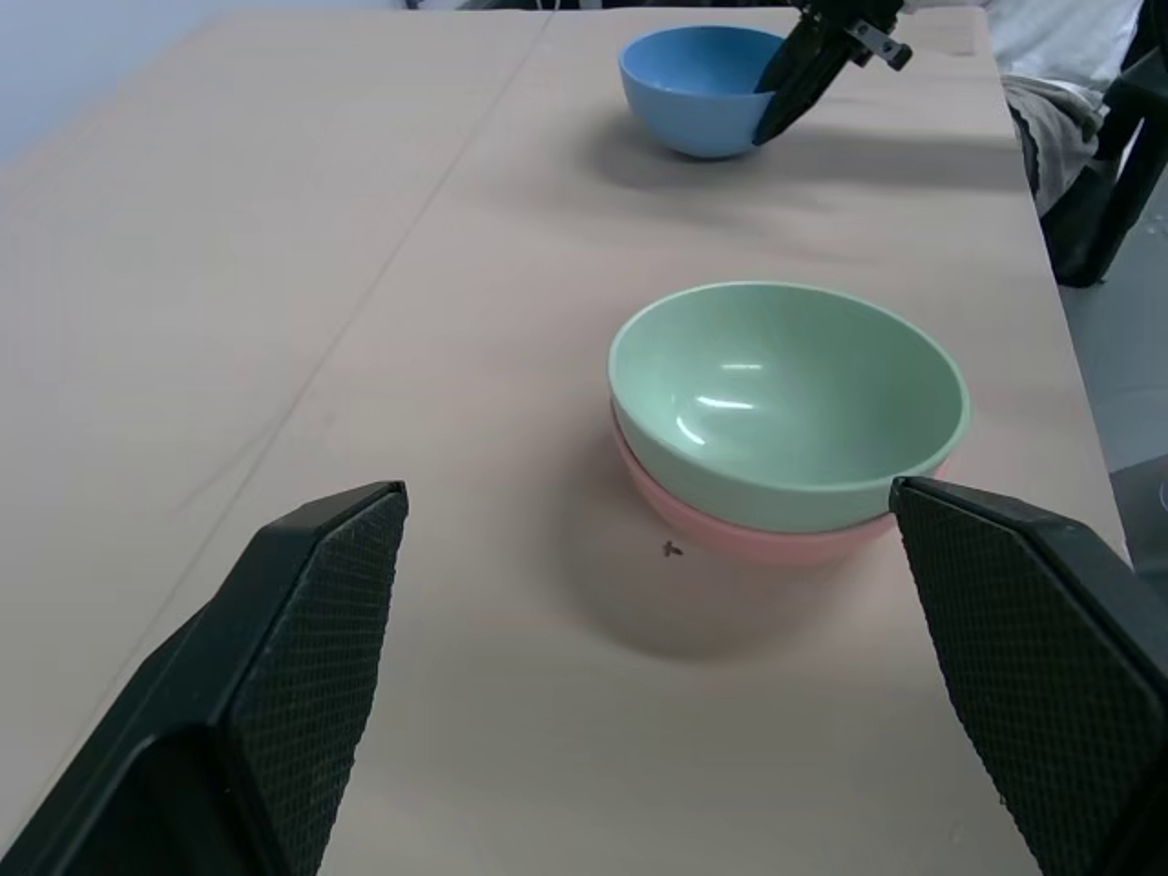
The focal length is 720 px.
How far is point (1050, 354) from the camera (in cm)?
34.2
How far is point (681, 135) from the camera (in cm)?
44.9
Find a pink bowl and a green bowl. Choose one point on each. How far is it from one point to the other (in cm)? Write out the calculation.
Pink bowl: at (776, 548), depth ≈ 23.6 cm
Green bowl: at (776, 402), depth ≈ 32.1 cm
Gap in the image plane ≈ 5.7 cm
Depth gap = 32.1 − 23.6 = 8.5 cm
Total distance = √(gap in the image plane² + depth gap²) = √(5.7² + 8.5²) = 10.2 cm
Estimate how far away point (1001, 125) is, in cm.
47.6
